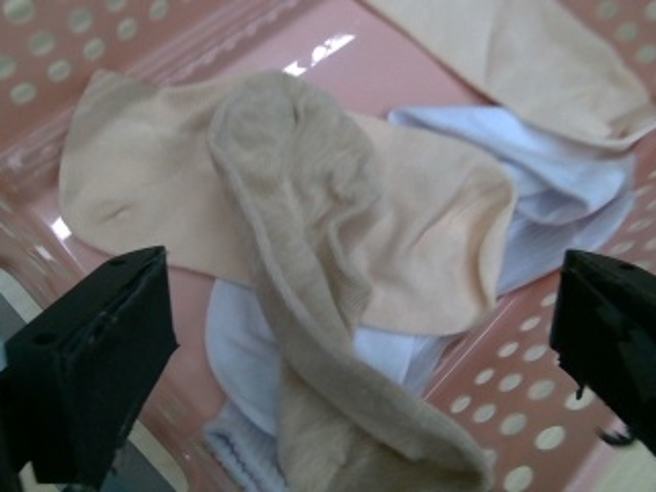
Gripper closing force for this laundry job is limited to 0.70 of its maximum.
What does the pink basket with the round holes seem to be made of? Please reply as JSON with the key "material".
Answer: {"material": "plastic"}
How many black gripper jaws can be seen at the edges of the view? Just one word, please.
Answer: Two
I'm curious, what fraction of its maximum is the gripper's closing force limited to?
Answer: The closing force is limited to 0.70 of its maximum.
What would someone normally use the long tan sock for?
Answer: Wearing on a foot
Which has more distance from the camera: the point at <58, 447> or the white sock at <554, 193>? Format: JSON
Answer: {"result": "white sock at <554, 193>"}
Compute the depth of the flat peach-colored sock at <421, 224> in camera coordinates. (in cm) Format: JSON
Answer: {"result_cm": 17.5}
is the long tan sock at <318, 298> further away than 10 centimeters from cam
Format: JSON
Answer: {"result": true}
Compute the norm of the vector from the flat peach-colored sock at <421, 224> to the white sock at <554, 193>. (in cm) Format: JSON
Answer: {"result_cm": 5.7}
